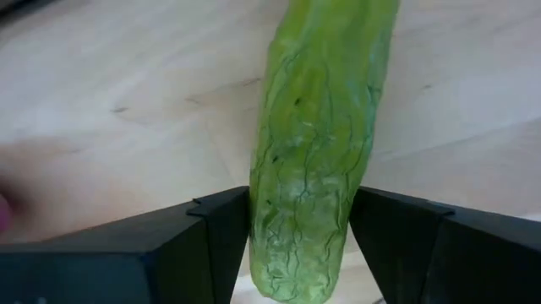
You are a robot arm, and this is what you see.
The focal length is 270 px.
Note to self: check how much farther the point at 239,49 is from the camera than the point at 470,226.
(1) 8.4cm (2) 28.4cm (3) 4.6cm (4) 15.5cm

3

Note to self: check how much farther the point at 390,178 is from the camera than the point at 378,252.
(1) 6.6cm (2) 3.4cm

2

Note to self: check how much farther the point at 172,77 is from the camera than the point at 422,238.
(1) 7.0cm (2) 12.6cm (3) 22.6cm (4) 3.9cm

4

